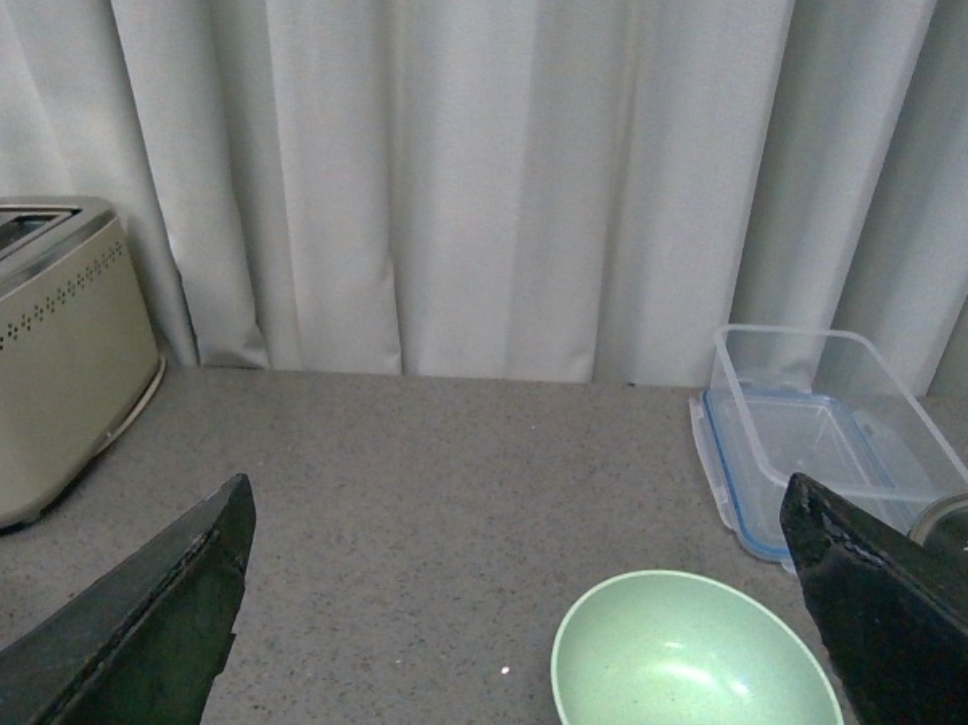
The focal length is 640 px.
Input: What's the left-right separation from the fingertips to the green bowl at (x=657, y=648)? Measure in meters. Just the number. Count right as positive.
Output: +0.110
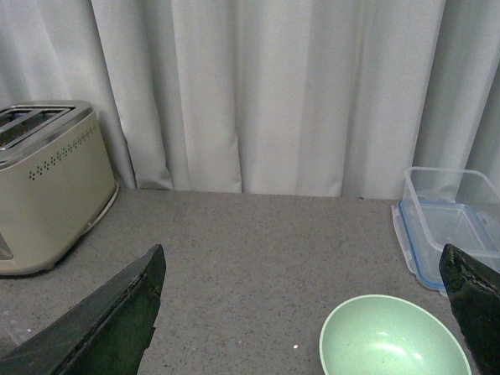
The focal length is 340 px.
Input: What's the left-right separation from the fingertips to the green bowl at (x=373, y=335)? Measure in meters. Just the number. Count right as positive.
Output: +0.108
